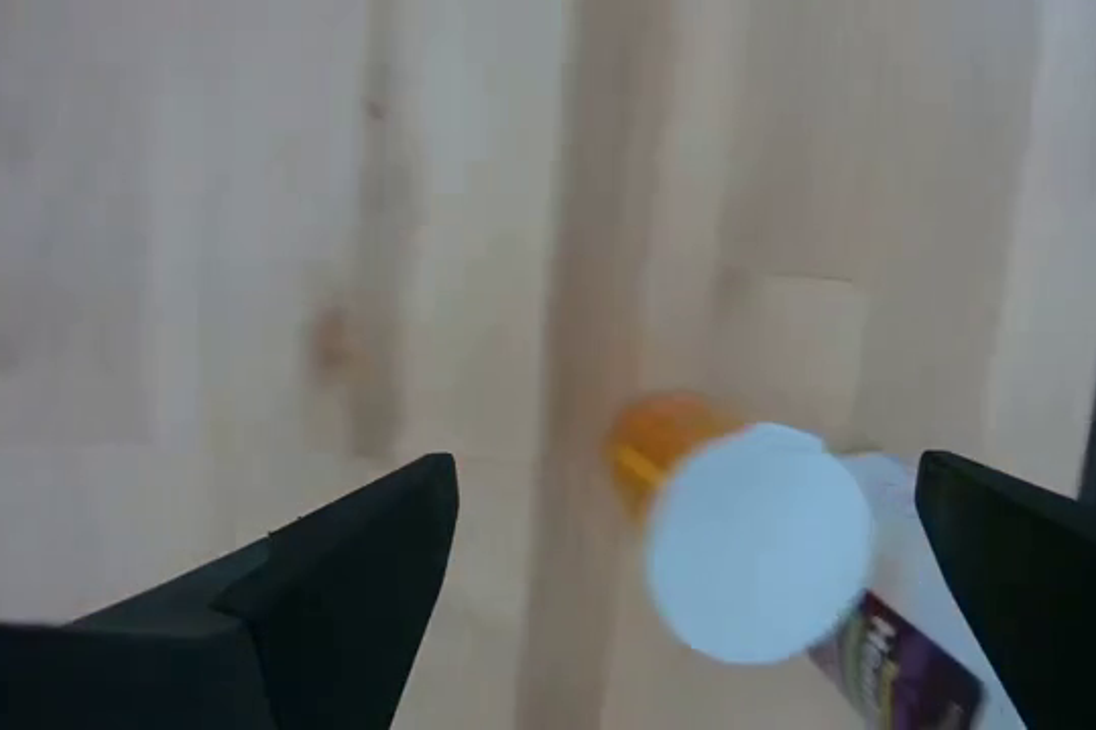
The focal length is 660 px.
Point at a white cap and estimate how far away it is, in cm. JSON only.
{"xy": [759, 535], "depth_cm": 12.5}
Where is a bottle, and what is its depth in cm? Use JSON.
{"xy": [792, 566], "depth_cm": 12.8}
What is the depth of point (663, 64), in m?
0.171
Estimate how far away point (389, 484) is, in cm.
9.2
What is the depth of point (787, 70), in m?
0.179
